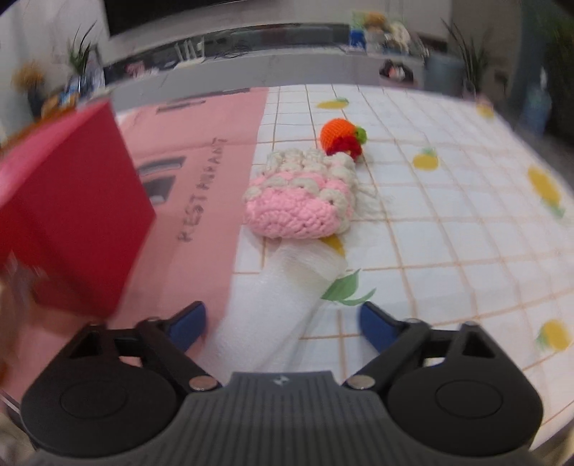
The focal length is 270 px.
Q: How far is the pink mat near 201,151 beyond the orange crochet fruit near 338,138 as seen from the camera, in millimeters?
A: 49
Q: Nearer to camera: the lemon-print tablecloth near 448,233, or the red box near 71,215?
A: red box
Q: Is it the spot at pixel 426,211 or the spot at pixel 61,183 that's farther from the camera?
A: spot at pixel 426,211
